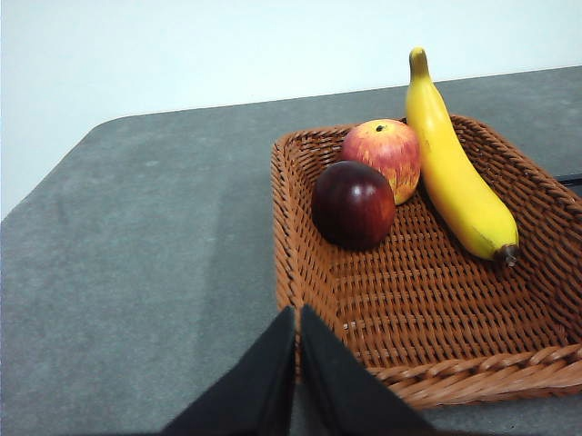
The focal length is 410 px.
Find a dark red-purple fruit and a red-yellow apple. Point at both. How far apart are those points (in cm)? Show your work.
Dark red-purple fruit: pixel (353, 205), depth ≈ 29.6 cm
Red-yellow apple: pixel (387, 154), depth ≈ 33.2 cm
Difference across the image ≈ 5.3 cm
Depth difference = 33.2 − 29.6 = 3.6 cm
Straight-line distance = √(difference across the image² + depth difference²) = √(5.3² + 3.6²) = 6.4 cm
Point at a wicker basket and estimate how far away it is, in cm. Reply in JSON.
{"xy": [436, 317], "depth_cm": 26.2}
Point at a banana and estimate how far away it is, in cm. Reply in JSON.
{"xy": [456, 173], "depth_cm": 33.2}
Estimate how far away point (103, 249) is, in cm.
37.2
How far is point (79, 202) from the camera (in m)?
0.451
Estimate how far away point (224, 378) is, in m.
0.083
